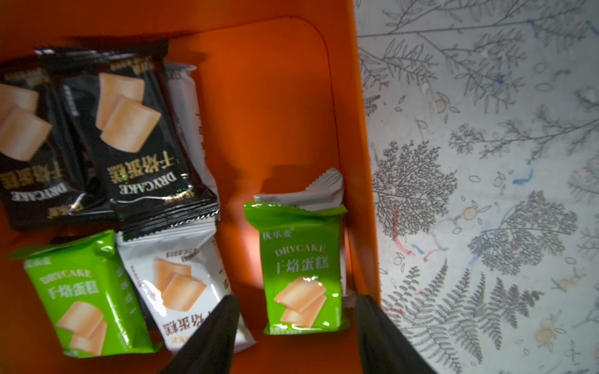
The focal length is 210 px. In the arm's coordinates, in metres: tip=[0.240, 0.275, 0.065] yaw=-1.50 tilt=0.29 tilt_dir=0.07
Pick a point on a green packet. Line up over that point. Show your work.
Green packet: pixel (298, 232)
Where the gripper would land: (297, 277)
Gap right in the image ≈ 0.001 m
Gap up in the image ≈ 0.024 m
Image right, in the arm's axes = (cos(yaw), sin(yaw)) = (cos(-1.50), sin(-1.50)) = (0.071, -0.997)
Image up, in the arm's axes = (-sin(yaw), cos(yaw)) = (0.997, 0.071)
Move = gap right × image right + gap up × image up = 0.001 × (0.071, -0.997) + 0.024 × (0.997, 0.071) = (0.024, 0.001) m
New position = tip + move = (0.240, 0.275) + (0.024, 0.001) = (0.264, 0.276) m
Distance to move = √(0.024² + 0.001²) = 0.024 m
Lined up before the move (within 0.02 m)? 0.024 ≥ 0.02, so no
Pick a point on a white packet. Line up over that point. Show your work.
White packet: pixel (179, 250)
Where the gripper would land: (297, 277)
Gap right in the image ≈ -0.062 m
Gap up in the image ≈ 0.016 m
Image right, in the arm's axes = (cos(yaw), sin(yaw)) = (cos(-1.50), sin(-1.50)) = (0.071, -0.997)
Image up, in the arm's axes = (-sin(yaw), cos(yaw)) = (0.997, 0.071)
Move = gap right × image right + gap up × image up = -0.062 × (0.071, -0.997) + 0.016 × (0.997, 0.071) = (0.012, 0.063) m
New position = tip + move = (0.240, 0.275) + (0.012, 0.063) = (0.252, 0.338) m
Distance to move = √(0.012² + 0.063²) = 0.064 m
Lined up before the move (within 0.02 m)? 0.064 ≥ 0.02, so no
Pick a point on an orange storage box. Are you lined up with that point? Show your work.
Orange storage box: pixel (273, 53)
Where the gripper would land: (297, 277)
Gap right in the image ≈ -0.015 m
Gap up in the image ≈ 0.116 m
Image right, in the arm's axes = (cos(yaw), sin(yaw)) = (cos(-1.50), sin(-1.50)) = (0.071, -0.997)
Image up, in the arm's axes = (-sin(yaw), cos(yaw)) = (0.997, 0.071)
Move = gap right × image right + gap up × image up = -0.015 × (0.071, -0.997) + 0.116 × (0.997, 0.071) = (0.115, 0.023) m
New position = tip + move = (0.240, 0.275) + (0.115, 0.023) = (0.355, 0.298) m
Distance to move = √(0.115² + 0.023²) = 0.117 m
Lined up (within 0.02 m)? 0.117 ≥ 0.02, so no
